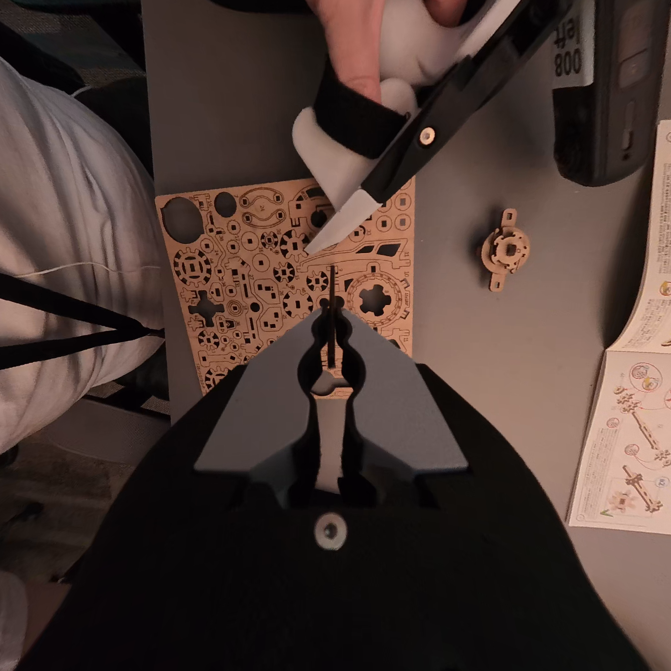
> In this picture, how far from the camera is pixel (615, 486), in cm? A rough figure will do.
23 centimetres
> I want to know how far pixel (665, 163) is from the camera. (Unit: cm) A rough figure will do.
18 centimetres
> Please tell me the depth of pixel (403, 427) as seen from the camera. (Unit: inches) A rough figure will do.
3 inches
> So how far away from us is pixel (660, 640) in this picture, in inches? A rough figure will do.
10 inches
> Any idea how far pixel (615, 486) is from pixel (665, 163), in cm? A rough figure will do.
24 centimetres
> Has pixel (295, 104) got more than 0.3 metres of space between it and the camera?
No
